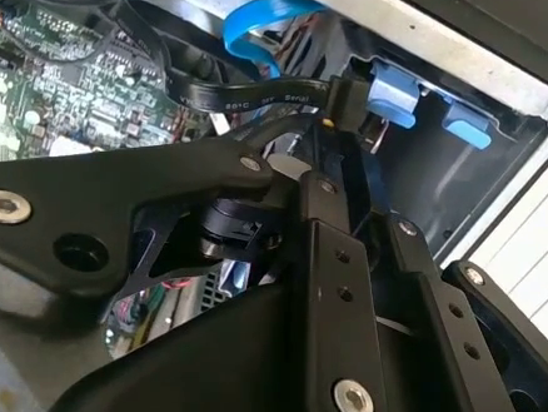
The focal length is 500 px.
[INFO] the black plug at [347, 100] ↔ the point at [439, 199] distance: 9.7 cm
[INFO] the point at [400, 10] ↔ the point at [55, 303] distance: 10.8 cm
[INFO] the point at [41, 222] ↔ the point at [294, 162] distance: 7.2 cm
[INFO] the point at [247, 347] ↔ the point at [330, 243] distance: 2.9 cm
